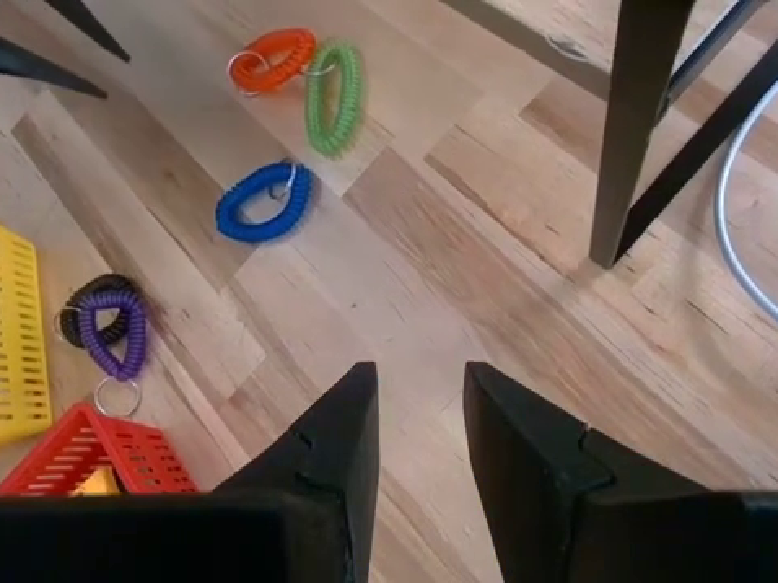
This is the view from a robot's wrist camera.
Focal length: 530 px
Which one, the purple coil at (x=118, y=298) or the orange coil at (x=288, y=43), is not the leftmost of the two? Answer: The orange coil.
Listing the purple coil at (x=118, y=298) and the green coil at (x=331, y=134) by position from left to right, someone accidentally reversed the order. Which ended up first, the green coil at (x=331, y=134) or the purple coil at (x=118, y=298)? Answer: The green coil.
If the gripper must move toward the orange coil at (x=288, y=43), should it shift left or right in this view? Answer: Left.
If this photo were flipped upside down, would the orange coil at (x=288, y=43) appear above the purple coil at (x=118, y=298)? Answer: No.
